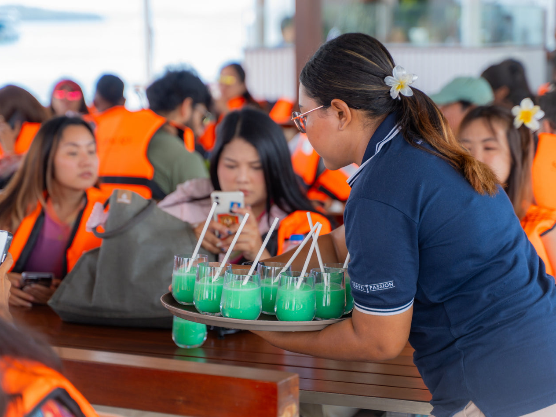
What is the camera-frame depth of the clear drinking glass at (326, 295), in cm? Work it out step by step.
Opposite edges: (326, 265), (326, 318)
Actual size across the view ~ 10.7 cm
Size in the image = 318 - 265 = 53 px
Focal length ~ 1510 px
Depth = focal length * actual size / size in the image = 1510 * 10.7 / 53 = 304.8 cm
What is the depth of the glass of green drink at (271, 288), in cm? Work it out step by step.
Opposite edges: (272, 261), (262, 313)
Actual size across the view ~ 10.7 cm
Size in the image = sqrt((272 - 262)**2 + (313 - 261)**2) = 53 px
Depth = focal length * actual size / size in the image = 1510 * 10.7 / 53 = 304.8 cm
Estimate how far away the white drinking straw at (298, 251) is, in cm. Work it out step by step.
Opposite edges: (317, 223), (273, 282)
Actual size across the view ~ 15.1 cm
Size in the image = sqrt((317 - 273)**2 + (282 - 223)**2) = 74 px
Depth = focal length * actual size / size in the image = 1510 * 15.1 / 74 = 308.1 cm
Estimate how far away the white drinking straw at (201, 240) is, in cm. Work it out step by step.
Opposite edges: (216, 201), (187, 272)
Actual size across the view ~ 16.1 cm
Size in the image = sqrt((216 - 187)**2 + (272 - 201)**2) = 77 px
Depth = focal length * actual size / size in the image = 1510 * 16.1 / 77 = 315.7 cm
